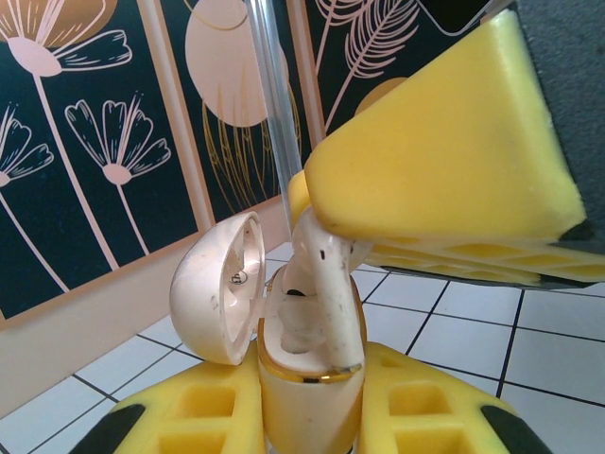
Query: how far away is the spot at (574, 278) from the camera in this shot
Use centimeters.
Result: 7.7
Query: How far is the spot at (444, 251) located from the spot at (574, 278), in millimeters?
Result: 33
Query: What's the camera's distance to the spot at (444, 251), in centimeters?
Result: 6.7
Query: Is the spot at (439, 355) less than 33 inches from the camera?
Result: yep
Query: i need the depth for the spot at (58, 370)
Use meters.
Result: 0.498
